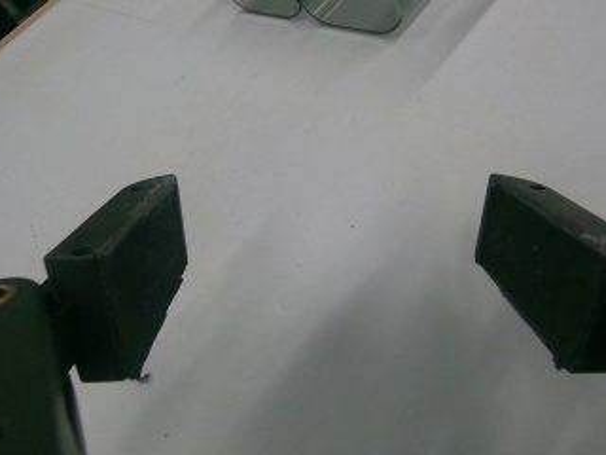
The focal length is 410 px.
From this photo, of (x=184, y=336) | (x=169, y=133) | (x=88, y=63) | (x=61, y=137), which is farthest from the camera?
(x=88, y=63)

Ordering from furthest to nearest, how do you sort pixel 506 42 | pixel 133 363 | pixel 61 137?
pixel 61 137 > pixel 506 42 > pixel 133 363

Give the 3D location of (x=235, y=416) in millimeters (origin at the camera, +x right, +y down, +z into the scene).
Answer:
(-18, 51, 111)

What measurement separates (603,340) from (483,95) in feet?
0.356

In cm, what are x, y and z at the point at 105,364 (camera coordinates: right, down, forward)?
(-3.7, 2.6, 7.7)

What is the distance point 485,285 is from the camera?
111 millimetres

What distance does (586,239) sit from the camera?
0.244ft

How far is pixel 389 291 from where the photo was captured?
0.391 ft

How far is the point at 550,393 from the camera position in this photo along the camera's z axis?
0.304 ft

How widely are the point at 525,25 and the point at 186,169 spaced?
0.159 metres

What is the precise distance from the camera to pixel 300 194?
152 mm

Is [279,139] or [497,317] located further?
[279,139]

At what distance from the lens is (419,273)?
119 mm

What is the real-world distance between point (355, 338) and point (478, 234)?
0.156 feet

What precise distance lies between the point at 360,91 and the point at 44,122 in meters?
0.195

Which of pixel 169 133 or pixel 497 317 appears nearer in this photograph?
pixel 497 317

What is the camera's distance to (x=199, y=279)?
0.142m

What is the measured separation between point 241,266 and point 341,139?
65mm

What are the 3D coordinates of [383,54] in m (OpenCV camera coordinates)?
(0.037, -0.080, 0.189)

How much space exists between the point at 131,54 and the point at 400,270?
24.2cm

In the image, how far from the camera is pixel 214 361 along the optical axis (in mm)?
122

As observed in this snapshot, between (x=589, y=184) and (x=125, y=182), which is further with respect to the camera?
(x=125, y=182)

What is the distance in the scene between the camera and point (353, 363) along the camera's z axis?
110 mm
